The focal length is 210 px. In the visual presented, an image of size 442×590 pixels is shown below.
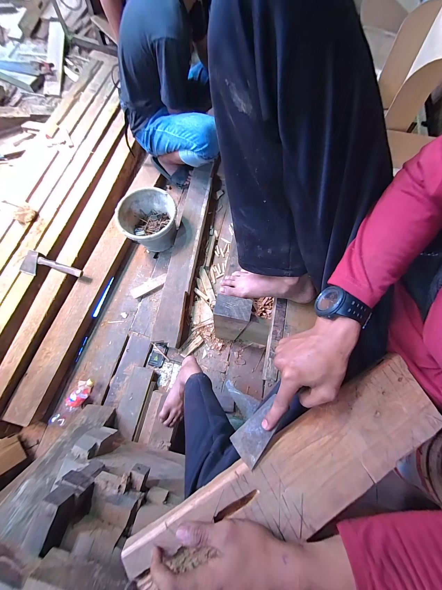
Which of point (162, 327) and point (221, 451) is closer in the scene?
point (221, 451)

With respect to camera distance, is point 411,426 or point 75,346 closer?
point 411,426

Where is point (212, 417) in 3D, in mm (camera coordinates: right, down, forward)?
(-19, 272, 457)

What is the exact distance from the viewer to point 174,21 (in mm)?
716

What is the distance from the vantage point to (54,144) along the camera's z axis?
1.143 m

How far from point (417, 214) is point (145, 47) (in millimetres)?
1089

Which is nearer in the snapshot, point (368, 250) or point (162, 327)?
point (368, 250)

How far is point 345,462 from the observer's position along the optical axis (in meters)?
0.293

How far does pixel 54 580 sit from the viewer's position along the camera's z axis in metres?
0.230

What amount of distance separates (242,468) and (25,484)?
65.7 cm

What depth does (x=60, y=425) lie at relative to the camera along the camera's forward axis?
0.823 metres

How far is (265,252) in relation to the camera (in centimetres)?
41.8

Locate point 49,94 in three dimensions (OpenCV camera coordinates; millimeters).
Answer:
(-1175, -1368, 1410)

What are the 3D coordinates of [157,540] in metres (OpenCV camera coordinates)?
(-0.078, 0.305, 0.256)

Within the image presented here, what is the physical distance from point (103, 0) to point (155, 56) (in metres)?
0.761

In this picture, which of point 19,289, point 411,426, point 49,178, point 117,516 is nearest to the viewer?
point 411,426

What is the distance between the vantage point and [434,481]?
628 mm

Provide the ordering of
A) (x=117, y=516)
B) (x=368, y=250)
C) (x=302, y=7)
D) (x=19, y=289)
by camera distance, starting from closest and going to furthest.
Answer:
(x=302, y=7)
(x=368, y=250)
(x=117, y=516)
(x=19, y=289)

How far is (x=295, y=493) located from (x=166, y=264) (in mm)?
997

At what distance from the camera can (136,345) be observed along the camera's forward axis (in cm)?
95.8

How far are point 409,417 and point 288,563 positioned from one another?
253mm

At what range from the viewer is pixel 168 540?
0.259m

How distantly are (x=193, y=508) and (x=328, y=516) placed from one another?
0.181 meters
